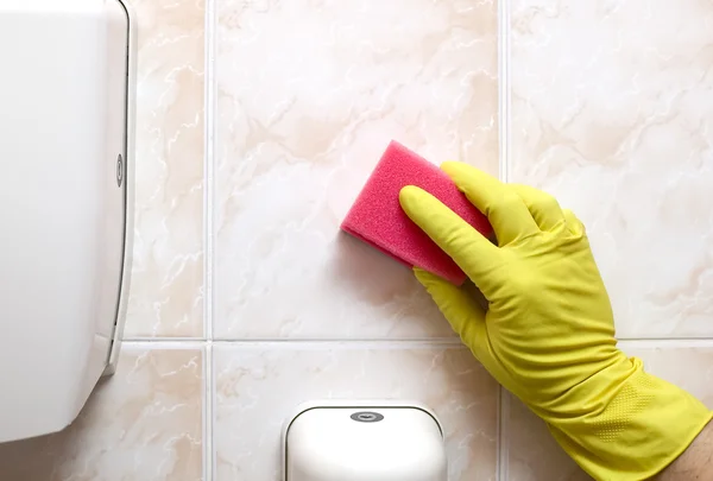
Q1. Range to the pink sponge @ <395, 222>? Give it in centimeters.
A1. approx. 66.2 centimeters

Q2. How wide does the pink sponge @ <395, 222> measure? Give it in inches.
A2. approx. 2.5 inches

